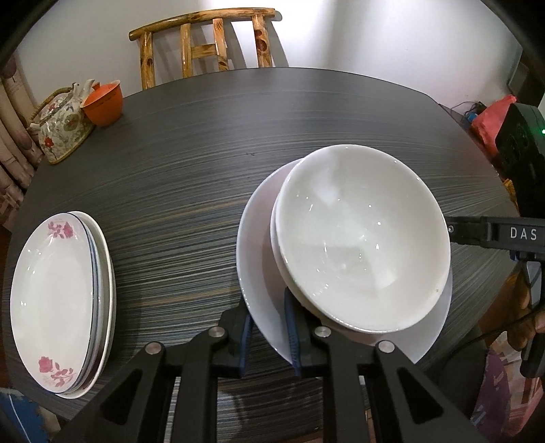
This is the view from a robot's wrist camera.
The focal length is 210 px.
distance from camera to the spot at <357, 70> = 543 mm
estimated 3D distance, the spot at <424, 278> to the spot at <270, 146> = 206 mm
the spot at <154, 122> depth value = 256 mm
